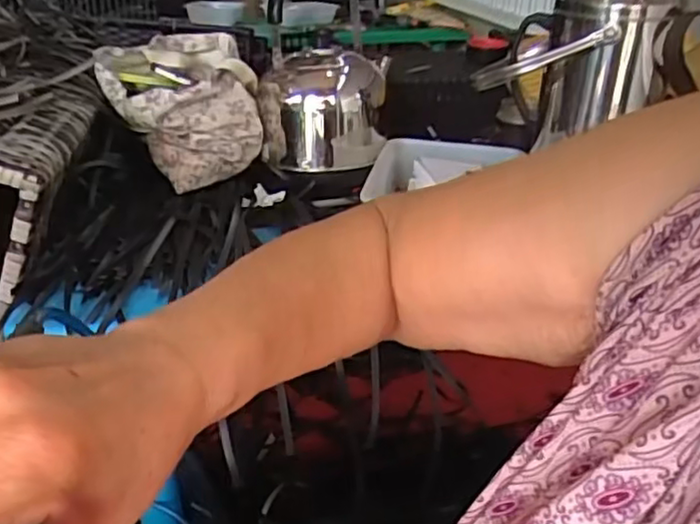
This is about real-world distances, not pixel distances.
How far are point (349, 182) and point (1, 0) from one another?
28.00 inches

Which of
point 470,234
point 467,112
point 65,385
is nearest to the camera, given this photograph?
point 65,385

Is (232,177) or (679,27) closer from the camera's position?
(679,27)

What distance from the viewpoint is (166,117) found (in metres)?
0.937

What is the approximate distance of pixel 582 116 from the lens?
90.4 centimetres

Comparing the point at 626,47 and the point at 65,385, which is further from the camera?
the point at 626,47

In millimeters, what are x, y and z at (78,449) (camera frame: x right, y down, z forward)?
(-83, 57, 198)

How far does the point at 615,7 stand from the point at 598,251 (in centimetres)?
65.1

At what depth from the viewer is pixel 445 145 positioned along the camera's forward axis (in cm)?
105.8

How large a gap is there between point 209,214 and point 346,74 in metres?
0.294

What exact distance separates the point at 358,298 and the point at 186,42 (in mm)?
855

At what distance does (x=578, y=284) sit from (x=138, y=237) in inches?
26.18

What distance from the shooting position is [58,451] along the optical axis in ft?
0.630

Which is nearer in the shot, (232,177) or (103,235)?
(103,235)

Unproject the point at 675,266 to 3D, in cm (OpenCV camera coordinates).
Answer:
(11.1, 0.2, 23.6)

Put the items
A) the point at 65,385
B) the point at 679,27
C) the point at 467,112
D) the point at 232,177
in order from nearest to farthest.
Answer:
the point at 65,385 → the point at 679,27 → the point at 232,177 → the point at 467,112

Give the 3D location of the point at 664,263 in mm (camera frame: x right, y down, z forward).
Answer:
(108, 1, 239)

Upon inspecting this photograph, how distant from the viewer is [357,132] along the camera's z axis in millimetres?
1196

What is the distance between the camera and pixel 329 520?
3.295ft

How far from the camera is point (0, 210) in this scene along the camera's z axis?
676 millimetres

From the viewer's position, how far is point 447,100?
1284mm

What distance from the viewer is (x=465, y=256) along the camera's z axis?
1.125ft

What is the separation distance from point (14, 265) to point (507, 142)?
0.746 meters
